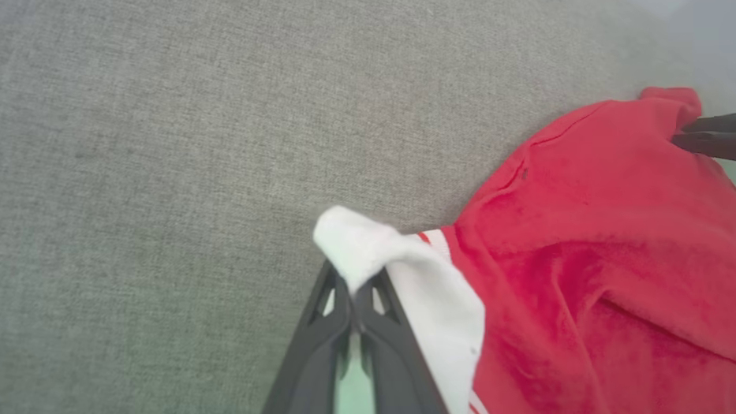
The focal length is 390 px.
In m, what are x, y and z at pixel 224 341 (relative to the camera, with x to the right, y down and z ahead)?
(-0.053, 0.049, 0.143)

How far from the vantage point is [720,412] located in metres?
0.204

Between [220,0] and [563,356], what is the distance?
0.737ft

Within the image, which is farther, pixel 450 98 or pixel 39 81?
pixel 450 98

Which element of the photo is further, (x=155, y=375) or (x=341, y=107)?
(x=341, y=107)

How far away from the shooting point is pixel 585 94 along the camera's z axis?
0.800 ft

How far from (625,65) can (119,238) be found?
32.5cm

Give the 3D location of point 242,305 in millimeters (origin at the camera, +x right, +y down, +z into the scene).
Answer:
(-48, 37, 147)

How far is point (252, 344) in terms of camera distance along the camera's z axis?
14.5 cm

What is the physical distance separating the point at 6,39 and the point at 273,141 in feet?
0.364

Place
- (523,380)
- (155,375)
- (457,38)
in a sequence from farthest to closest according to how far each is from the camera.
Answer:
(457,38)
(523,380)
(155,375)

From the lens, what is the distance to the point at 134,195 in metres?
0.143

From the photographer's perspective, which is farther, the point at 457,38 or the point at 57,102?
the point at 457,38

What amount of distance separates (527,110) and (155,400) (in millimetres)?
223

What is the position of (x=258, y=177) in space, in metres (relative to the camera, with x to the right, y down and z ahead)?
(-0.045, -0.012, 0.160)

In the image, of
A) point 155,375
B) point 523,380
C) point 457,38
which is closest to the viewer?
point 155,375

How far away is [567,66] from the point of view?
0.248 meters

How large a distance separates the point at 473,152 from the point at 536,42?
0.104m

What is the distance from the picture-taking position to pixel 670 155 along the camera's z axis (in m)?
0.236

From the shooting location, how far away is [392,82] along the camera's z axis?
19.6 cm

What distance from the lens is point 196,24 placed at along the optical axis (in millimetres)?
170

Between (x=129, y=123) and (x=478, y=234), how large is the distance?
15.5cm

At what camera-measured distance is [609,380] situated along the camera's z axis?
0.195m
